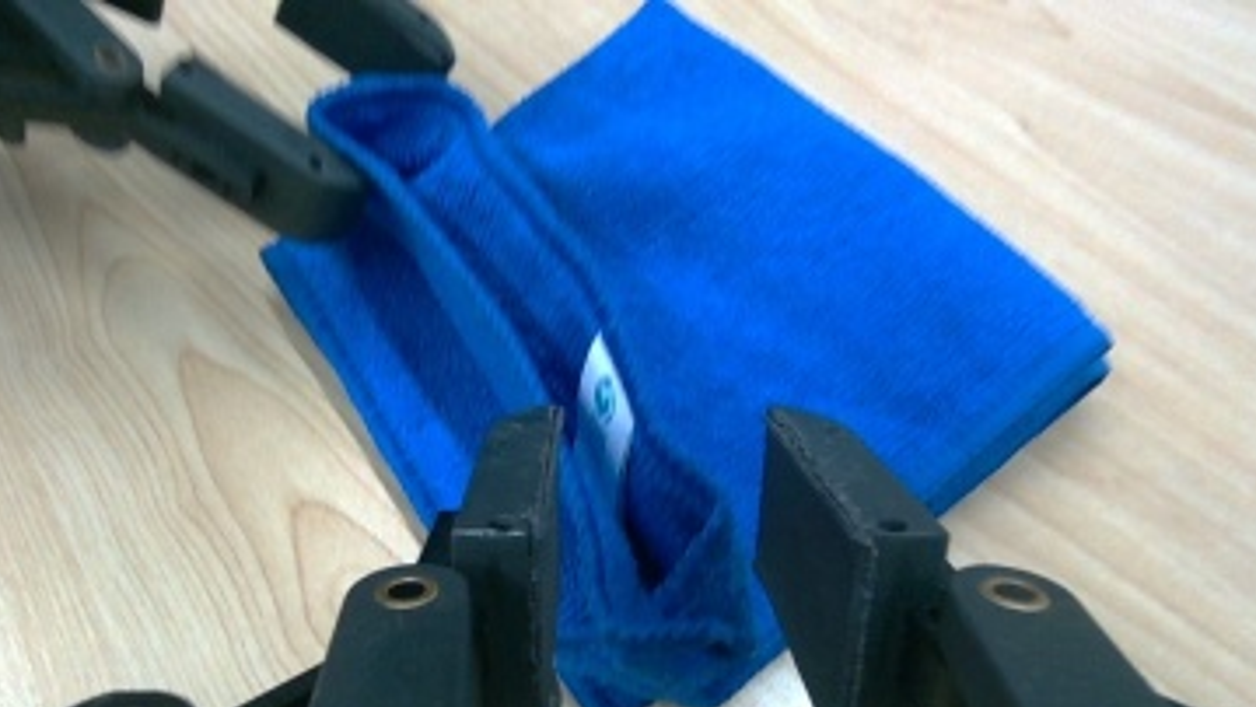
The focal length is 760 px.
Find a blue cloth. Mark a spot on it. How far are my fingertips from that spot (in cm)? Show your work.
Where the fingertips would meet: pixel (656, 463), depth ≈ 11.2 cm
Blue cloth: pixel (673, 218), depth ≈ 18.1 cm
Forward = object depth − fingertip depth = 18.1 − 11.2 = 6.9 cm
Right of the fingertips ≈ 0.9 cm
Down from the fingertips ≈ -5.4 cm
Total distance = √(forward² + right² + down²) = √(6.9² + 0.9² + (-5.4)²) = 8.8 cm
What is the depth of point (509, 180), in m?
0.17
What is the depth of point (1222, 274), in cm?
19.4
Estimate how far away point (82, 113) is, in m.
0.14
